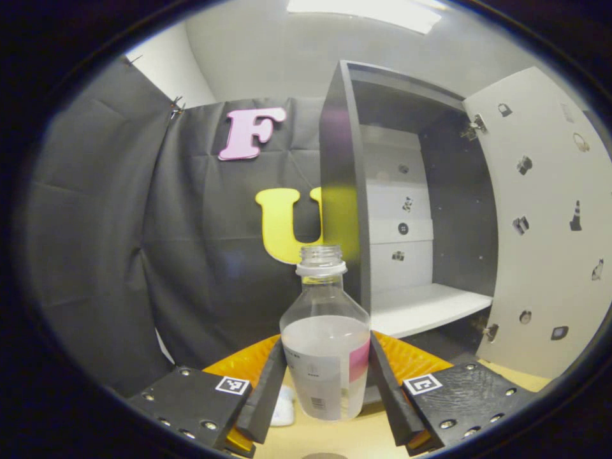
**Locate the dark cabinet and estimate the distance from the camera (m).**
[343, 191], 0.43 m

